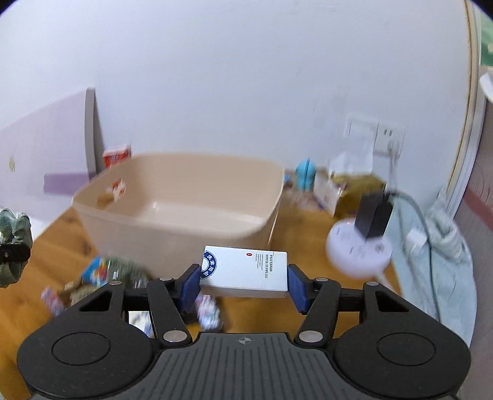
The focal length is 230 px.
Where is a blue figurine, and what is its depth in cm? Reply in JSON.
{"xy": [307, 175], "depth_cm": 51.0}
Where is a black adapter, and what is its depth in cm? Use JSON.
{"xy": [372, 215], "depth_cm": 30.4}
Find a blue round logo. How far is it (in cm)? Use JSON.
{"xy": [211, 263], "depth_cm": 13.4}
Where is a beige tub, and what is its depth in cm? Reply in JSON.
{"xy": [182, 199], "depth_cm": 44.5}
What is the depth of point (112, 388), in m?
0.03
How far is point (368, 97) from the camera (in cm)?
46.9
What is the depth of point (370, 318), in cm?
6.1
